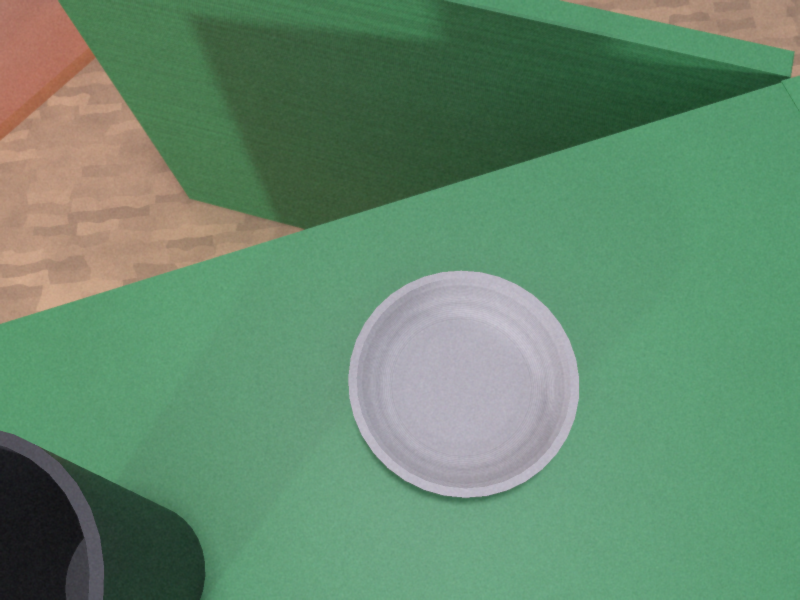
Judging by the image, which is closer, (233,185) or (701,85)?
(701,85)

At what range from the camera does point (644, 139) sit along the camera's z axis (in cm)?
30.3

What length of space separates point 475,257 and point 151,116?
344 millimetres

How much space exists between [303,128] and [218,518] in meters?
0.295

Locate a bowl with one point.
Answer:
(463, 384)

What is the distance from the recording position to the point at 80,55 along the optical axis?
0.707 metres

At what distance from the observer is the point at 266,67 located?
0.425 meters

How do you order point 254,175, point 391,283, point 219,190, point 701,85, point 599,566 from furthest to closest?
1. point 219,190
2. point 254,175
3. point 701,85
4. point 391,283
5. point 599,566

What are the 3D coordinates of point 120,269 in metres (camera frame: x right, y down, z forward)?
(-0.253, -0.028, 0.648)

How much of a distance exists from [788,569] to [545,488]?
86 mm

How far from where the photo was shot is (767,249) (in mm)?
286

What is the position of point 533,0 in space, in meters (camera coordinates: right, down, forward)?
(0.061, -0.137, 0.328)

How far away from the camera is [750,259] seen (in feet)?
0.934

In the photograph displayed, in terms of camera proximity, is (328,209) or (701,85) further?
(328,209)

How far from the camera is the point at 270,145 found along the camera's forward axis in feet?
1.698

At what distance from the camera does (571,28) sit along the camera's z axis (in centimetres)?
32.3

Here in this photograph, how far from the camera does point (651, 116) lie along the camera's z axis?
1.195 feet

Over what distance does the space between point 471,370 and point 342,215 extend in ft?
1.154
